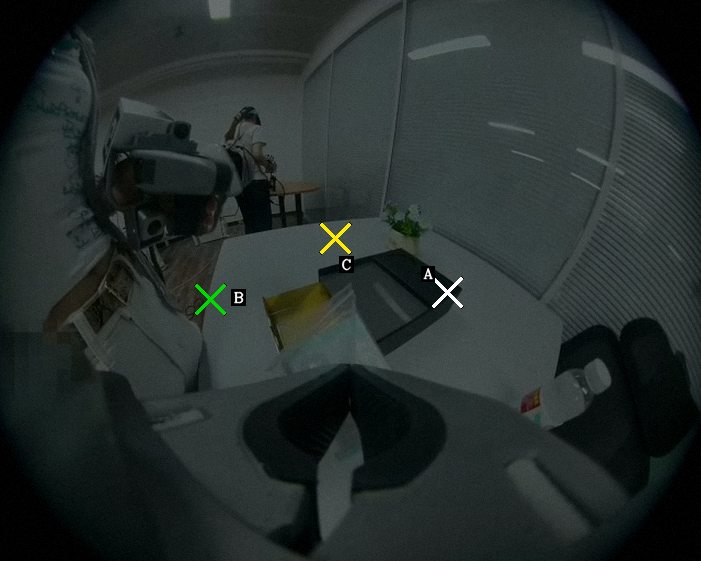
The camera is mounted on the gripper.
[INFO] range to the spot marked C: 65 centimetres
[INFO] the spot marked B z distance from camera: 35 centimetres
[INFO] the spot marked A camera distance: 32 centimetres
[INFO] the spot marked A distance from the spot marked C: 47 centimetres
